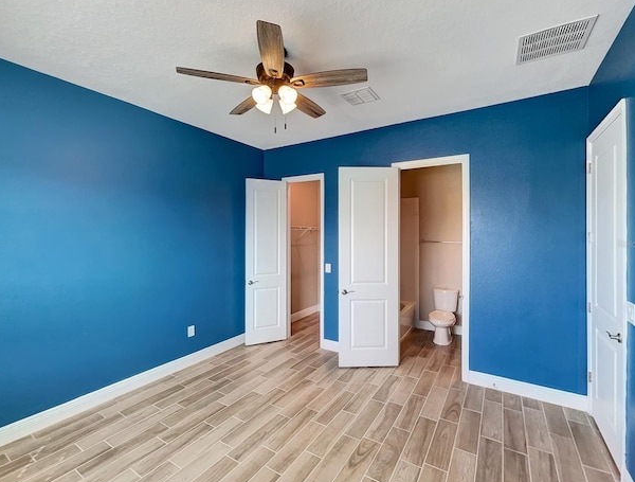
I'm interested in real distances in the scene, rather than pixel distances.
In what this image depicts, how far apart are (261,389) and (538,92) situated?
3810 millimetres

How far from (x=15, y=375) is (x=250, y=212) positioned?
2.65 metres

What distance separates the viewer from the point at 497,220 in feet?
8.94

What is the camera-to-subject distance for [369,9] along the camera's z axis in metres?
1.60

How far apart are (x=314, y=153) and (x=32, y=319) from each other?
3.35 meters

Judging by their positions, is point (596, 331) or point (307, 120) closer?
point (596, 331)

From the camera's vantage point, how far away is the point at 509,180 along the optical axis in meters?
2.68

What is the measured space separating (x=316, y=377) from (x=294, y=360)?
1.62 ft

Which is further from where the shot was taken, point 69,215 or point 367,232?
point 367,232

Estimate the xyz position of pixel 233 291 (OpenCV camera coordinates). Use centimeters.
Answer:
(-117, 71, 384)

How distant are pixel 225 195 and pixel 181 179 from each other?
0.64 metres

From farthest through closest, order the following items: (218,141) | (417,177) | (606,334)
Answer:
(417,177) > (218,141) > (606,334)

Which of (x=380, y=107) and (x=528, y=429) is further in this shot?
(x=380, y=107)

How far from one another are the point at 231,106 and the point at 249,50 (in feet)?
3.17

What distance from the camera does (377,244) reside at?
3.21 meters

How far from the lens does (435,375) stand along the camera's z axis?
2977mm

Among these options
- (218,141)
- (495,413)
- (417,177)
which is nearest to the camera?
(495,413)

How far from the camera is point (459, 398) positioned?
8.38 feet

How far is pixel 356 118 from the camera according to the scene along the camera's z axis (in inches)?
124

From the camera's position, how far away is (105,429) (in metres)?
2.18

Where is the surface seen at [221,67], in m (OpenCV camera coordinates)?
(-0.75, -1.35, 2.17)

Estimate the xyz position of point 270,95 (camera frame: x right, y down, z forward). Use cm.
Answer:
(-32, -99, 189)

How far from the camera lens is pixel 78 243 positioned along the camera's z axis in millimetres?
2402
